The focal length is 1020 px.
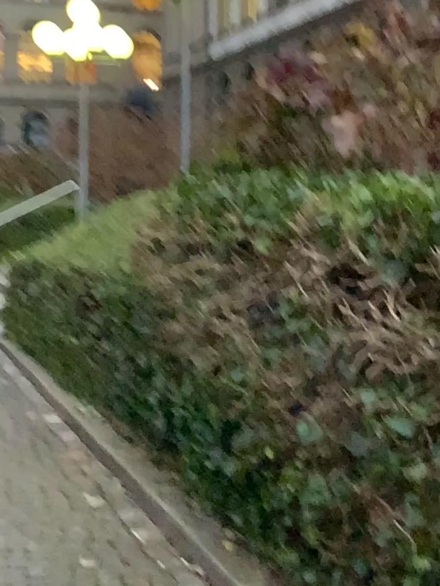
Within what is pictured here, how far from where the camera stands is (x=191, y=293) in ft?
15.9

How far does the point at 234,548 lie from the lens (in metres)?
4.19

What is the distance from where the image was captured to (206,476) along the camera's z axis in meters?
4.40

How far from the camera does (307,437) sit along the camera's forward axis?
11.0ft

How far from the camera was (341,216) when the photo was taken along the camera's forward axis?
3.48 meters

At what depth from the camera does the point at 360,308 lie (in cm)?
326
